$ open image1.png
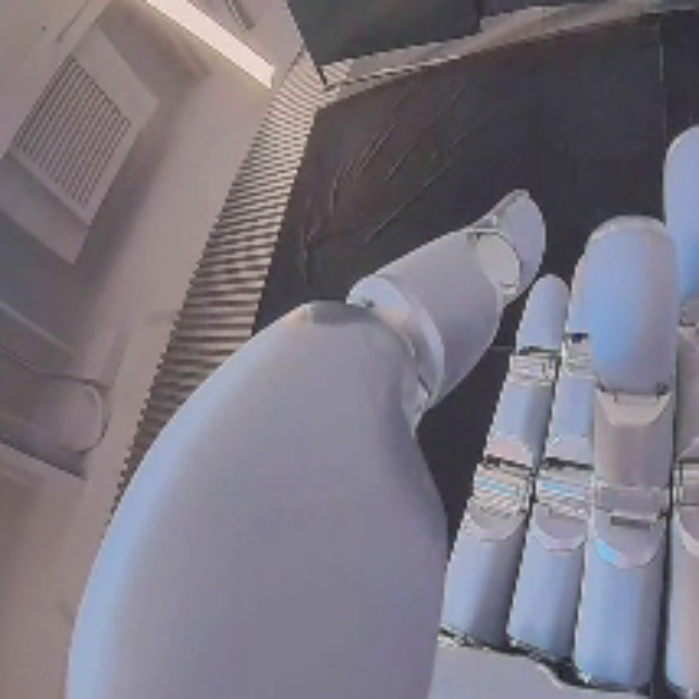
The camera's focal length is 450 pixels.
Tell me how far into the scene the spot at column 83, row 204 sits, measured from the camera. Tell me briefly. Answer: About 1.50 m.
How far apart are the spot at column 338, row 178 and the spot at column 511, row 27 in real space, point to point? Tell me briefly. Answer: It's about 0.66 m.
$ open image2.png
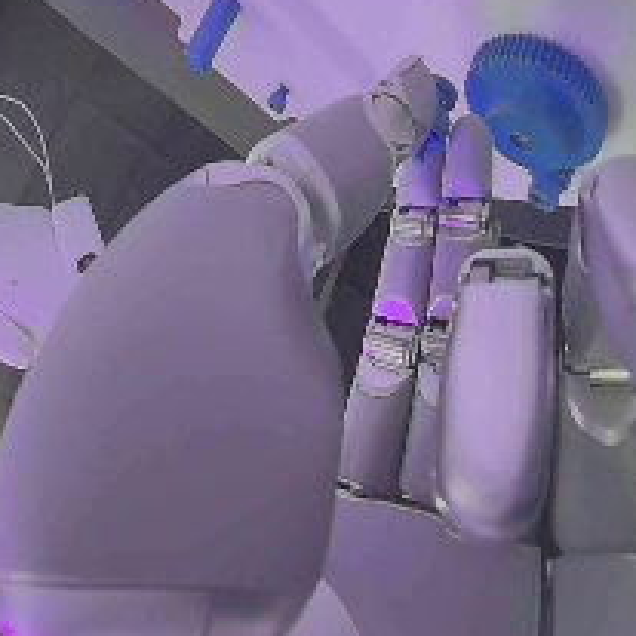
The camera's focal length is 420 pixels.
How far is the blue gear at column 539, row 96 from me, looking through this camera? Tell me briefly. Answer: 0.13 m.
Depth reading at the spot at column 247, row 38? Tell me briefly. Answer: 0.24 m or so.
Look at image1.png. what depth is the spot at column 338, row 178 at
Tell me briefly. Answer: 1.29 m or so.
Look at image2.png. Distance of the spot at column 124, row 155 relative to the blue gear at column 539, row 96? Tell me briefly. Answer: It comes to 1.24 m.
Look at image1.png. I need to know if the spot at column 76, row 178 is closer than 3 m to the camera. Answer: yes
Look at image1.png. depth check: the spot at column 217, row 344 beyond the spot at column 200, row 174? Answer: no
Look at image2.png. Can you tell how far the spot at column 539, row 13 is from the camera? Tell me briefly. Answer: About 0.11 m.
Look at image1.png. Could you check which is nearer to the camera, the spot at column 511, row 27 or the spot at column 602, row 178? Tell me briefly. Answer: Should be the spot at column 602, row 178.
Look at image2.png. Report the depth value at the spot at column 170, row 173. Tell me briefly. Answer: Maybe 1.18 m.
